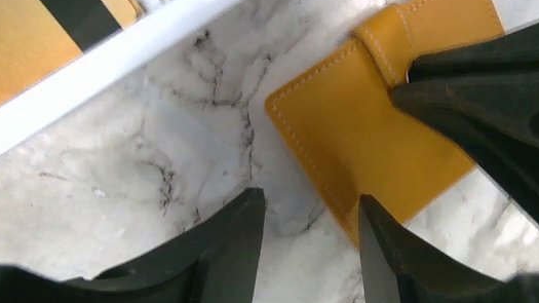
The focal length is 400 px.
How far away does the card holder near (356, 146) sit from the point where this was shot?
Answer:
about 15.9 centimeters
If the gripper were to line up with the card holder near (356, 146), would it shift left or right?
Answer:
right
